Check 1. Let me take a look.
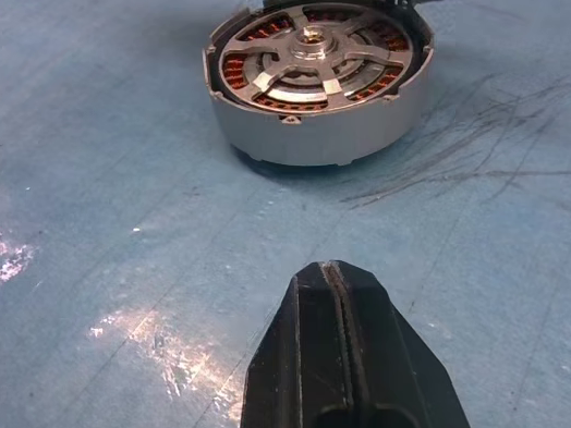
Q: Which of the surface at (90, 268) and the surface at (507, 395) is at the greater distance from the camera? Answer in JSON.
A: {"answer": "surface at (90, 268)"}
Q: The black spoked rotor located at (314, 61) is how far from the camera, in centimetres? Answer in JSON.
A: {"answer_cm": 17}
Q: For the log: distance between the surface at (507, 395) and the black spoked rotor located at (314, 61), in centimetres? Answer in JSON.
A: {"answer_cm": 13}
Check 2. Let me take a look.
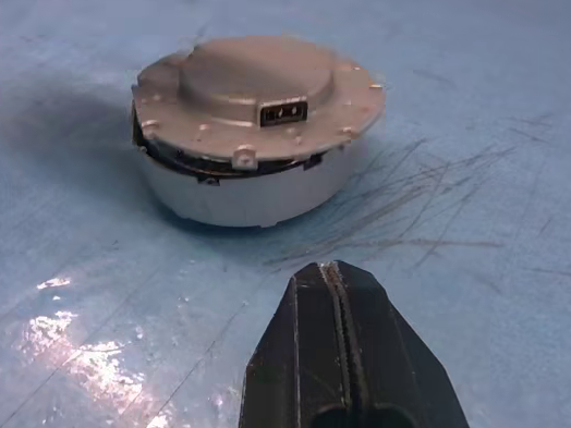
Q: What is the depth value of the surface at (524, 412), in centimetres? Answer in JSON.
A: {"answer_cm": 13}
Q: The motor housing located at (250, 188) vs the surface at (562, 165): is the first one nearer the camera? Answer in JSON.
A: {"answer": true}
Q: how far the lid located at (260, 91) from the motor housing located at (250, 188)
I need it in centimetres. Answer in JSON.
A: {"answer_cm": 3}
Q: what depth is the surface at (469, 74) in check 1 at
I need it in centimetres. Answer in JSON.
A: {"answer_cm": 21}
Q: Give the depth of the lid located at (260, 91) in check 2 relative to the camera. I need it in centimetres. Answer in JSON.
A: {"answer_cm": 15}
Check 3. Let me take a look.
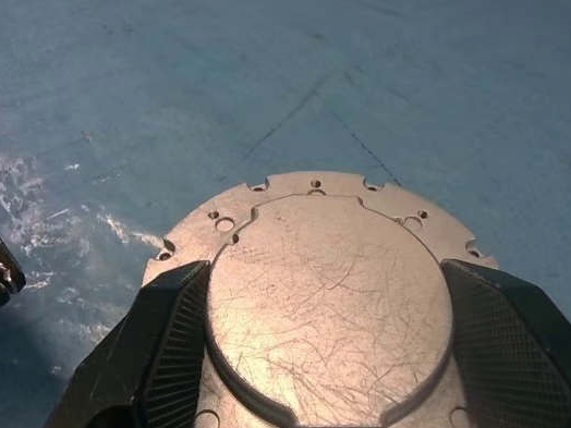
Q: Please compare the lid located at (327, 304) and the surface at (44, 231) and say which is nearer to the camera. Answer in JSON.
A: {"answer": "lid located at (327, 304)"}
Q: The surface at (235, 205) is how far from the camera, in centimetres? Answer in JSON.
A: {"answer_cm": 12}
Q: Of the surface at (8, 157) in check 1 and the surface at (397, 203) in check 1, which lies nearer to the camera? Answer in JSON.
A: {"answer": "surface at (397, 203) in check 1"}
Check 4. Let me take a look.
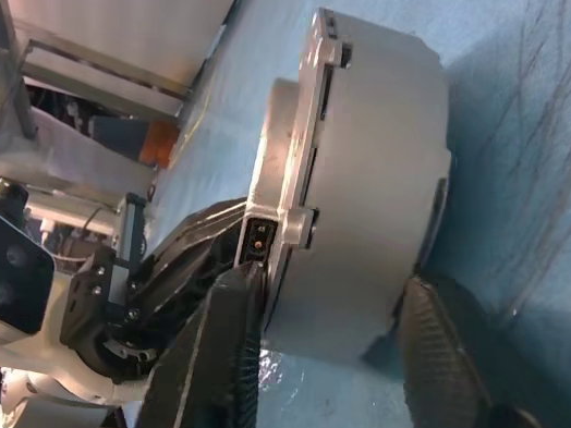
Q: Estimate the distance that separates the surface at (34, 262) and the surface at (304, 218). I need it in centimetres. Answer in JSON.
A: {"answer_cm": 14}
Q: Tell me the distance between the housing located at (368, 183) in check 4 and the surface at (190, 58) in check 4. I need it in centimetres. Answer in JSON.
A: {"answer_cm": 91}
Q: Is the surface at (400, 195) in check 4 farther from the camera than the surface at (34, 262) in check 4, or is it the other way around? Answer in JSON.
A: {"answer": "surface at (34, 262) in check 4"}
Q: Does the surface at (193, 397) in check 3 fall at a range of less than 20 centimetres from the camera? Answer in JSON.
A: {"answer": true}
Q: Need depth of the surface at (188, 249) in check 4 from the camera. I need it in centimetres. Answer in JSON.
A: {"answer_cm": 15}
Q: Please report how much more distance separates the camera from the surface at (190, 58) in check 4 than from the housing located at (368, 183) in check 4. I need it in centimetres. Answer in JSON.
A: {"answer_cm": 82}
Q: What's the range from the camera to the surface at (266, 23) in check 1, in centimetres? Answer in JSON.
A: {"answer_cm": 19}
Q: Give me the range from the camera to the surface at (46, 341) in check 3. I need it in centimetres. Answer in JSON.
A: {"answer_cm": 13}
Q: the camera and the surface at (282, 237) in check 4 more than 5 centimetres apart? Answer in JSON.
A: {"answer": true}
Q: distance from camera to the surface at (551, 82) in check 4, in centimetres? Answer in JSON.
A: {"answer_cm": 10}
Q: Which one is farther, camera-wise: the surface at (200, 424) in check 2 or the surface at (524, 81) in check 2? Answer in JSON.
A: {"answer": "surface at (524, 81) in check 2"}
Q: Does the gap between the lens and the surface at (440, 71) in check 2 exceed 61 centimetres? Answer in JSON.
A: {"answer": false}
